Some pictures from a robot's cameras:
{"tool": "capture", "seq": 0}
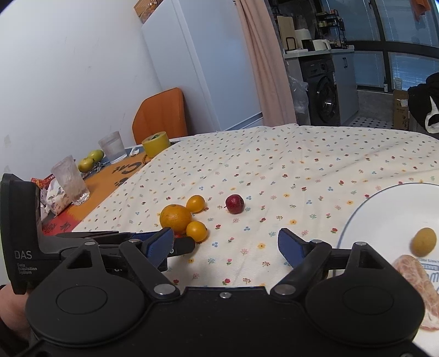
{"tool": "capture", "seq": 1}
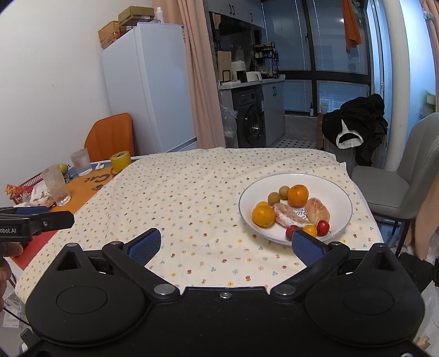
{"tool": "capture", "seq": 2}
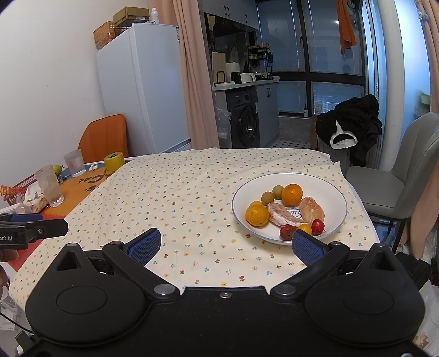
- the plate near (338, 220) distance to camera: 11.6 in
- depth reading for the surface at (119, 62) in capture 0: 42.0 in
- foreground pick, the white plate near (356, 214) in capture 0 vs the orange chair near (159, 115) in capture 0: the white plate
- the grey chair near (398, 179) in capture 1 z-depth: 35.8 in
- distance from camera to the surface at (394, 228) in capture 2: 43.7 in
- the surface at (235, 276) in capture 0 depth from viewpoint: 7.4 in
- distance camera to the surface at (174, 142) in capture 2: 52.8 in
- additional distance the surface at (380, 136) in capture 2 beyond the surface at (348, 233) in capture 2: 28.3 in
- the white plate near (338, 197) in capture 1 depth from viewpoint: 13.9 in
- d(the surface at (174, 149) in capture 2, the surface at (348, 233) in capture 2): 48.6 in
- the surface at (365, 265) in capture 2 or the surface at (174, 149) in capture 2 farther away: the surface at (174, 149) in capture 2
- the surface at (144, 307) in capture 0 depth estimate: 1.8 in
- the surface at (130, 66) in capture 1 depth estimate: 40.6 in
